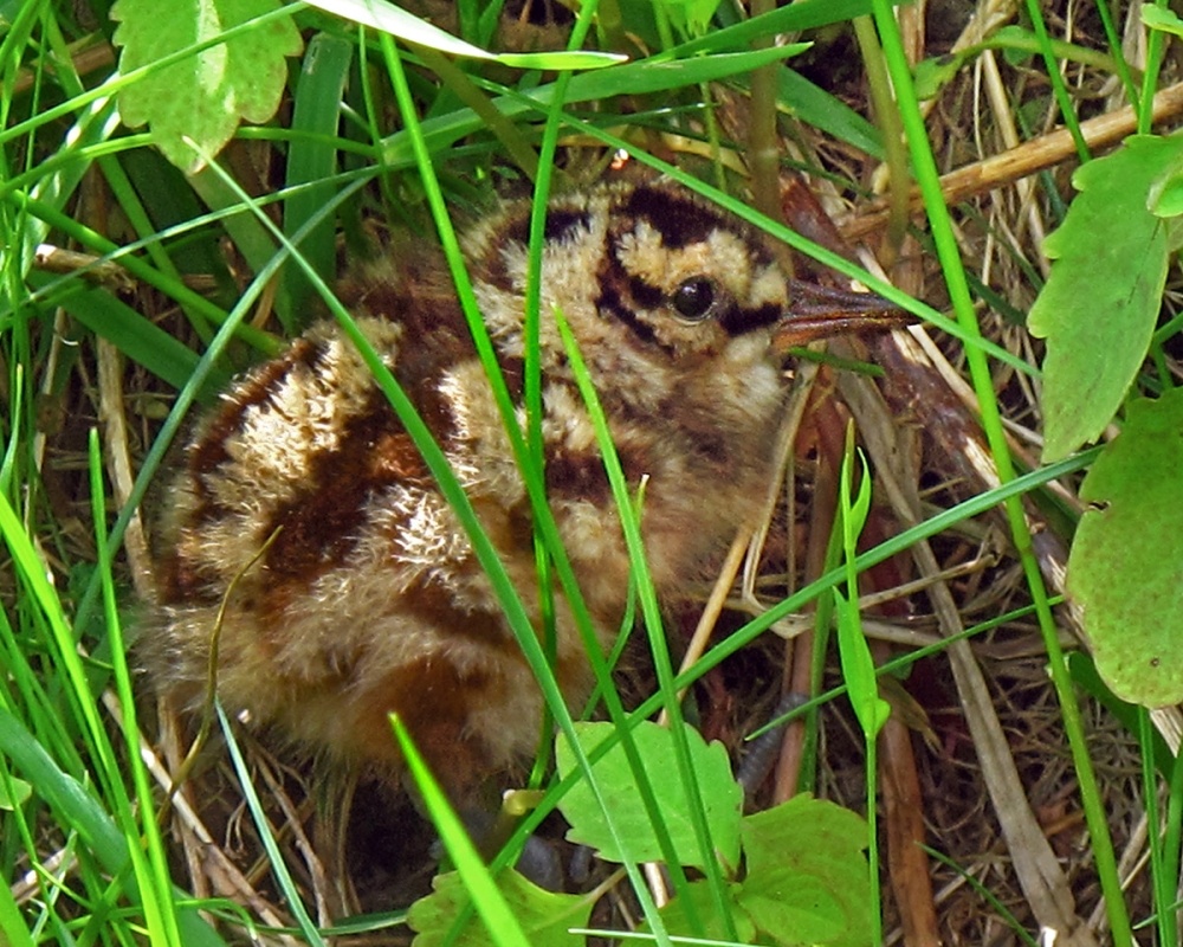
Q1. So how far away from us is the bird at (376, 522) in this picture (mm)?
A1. about 263 mm

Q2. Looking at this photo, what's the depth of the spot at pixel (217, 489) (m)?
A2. about 0.268 m

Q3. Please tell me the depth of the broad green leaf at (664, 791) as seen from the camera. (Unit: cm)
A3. about 23.9 cm

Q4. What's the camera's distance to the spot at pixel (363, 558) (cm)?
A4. about 26.2 cm

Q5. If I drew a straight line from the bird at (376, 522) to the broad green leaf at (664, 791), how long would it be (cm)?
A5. about 4.7 cm

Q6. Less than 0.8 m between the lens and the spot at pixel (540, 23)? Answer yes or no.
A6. yes

